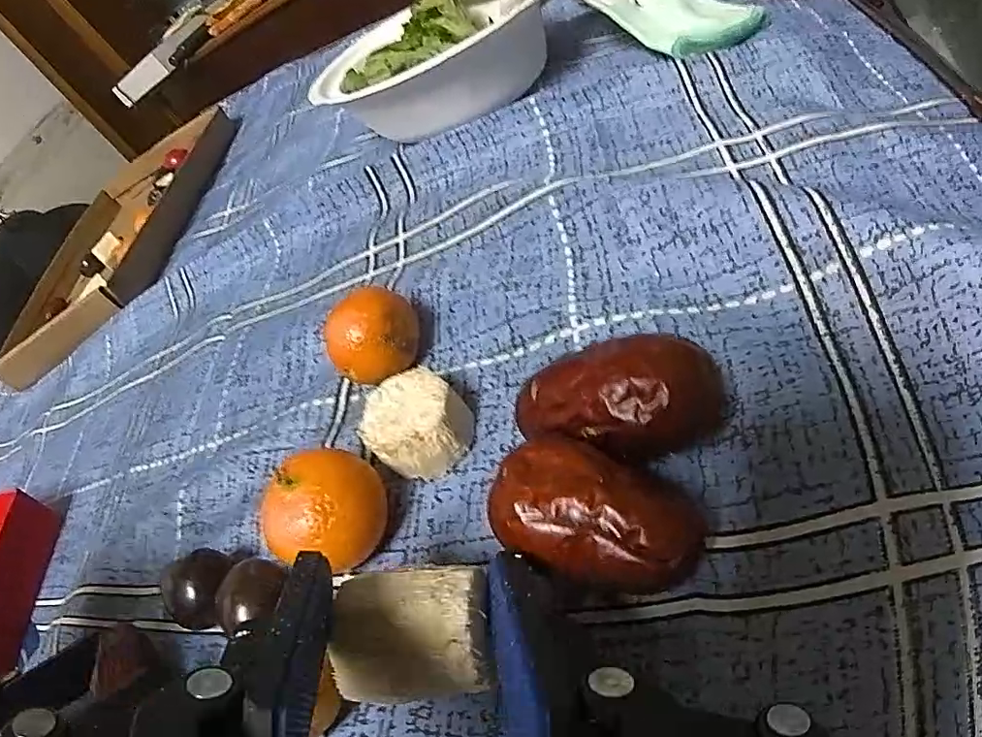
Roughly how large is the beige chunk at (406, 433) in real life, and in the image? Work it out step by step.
Physical span ≈ 2.8 cm
Endpoints: (381, 459), (452, 388)
Span in pixels = √((452 − 381)² + (459 − 388)²) = 100 px
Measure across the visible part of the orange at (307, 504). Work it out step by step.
Physical span ≈ 3.5 cm
Endpoints: (262, 497), (387, 519)
Span in pixels = √((387 − 262)² + (519 − 497)²) = 127 px
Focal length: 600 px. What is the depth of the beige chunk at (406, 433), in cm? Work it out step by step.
Distance = focal length × physical span / span in pixels = 600 × 2.8 / 100 = 16.8 cm
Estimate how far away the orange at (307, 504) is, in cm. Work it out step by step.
Distance = focal length × physical span / span in pixels = 600 × 3.5 / 127 = 16.5 cm
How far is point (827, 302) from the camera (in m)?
0.127
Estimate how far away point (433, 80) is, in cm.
24.8
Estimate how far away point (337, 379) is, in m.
0.219
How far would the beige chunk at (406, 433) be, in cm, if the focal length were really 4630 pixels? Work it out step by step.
Distance = focal length × physical span / span in pixels = 4630 × 2.8 / 100 = 129.6 cm
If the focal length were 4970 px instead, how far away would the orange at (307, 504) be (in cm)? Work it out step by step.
Distance = focal length × physical span / span in pixels = 4970 × 3.5 / 127 = 137.0 cm
